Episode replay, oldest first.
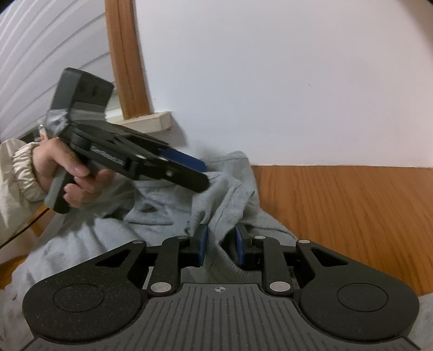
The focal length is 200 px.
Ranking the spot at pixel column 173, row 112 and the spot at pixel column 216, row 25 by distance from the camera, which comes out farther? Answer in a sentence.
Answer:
I'd go with the spot at pixel column 173, row 112.
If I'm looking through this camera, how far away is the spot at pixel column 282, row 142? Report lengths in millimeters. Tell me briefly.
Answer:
Estimated at 301 mm.
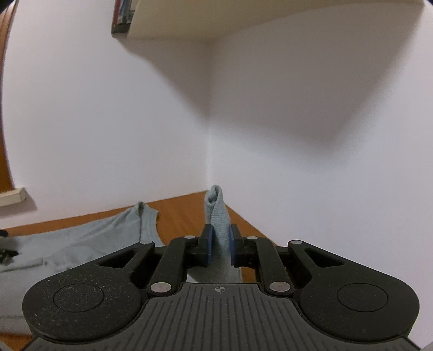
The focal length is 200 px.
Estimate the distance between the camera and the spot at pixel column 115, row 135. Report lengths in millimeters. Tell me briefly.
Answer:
Looks like 491 mm.
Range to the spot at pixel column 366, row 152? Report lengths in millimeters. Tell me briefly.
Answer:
About 234 mm from the camera.
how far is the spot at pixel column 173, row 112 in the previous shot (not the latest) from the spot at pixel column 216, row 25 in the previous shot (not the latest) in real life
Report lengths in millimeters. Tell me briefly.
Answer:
roughly 160 mm
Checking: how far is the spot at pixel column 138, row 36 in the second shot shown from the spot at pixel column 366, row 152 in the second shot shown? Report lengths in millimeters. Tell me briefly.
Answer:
Looks like 566 mm.
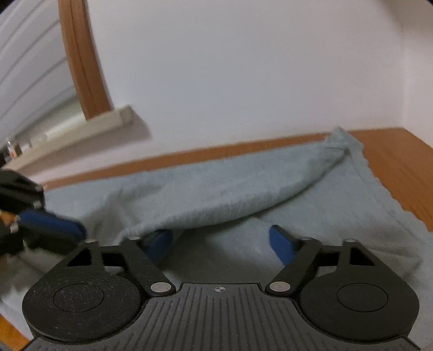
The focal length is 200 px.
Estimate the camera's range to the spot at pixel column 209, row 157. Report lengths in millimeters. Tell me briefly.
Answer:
Depth: 354 mm.
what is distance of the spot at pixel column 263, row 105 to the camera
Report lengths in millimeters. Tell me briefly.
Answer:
Around 339 mm.
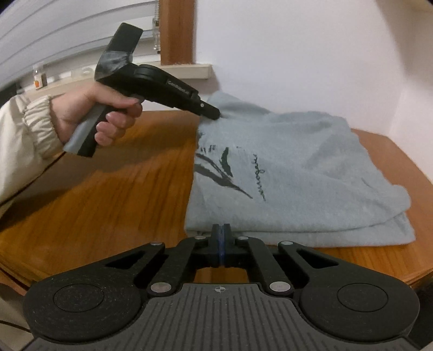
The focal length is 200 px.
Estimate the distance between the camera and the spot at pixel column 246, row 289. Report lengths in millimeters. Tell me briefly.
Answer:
Estimated at 58 mm.
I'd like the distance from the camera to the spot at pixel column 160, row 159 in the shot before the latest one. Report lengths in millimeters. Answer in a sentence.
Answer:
I'd say 385 mm.
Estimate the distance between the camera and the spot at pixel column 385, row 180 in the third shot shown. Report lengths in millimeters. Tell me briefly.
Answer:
Close to 211 mm.
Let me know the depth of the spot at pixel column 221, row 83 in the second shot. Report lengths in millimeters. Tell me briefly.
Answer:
Close to 504 mm.
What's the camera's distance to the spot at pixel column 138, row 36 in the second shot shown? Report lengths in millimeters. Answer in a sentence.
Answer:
It's 398 mm away.
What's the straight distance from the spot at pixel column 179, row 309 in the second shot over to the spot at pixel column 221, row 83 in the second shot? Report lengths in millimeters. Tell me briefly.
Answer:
About 548 mm apart.
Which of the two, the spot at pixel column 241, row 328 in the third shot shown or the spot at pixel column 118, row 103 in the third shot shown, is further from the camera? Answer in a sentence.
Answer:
The spot at pixel column 118, row 103 in the third shot shown is the farther one.
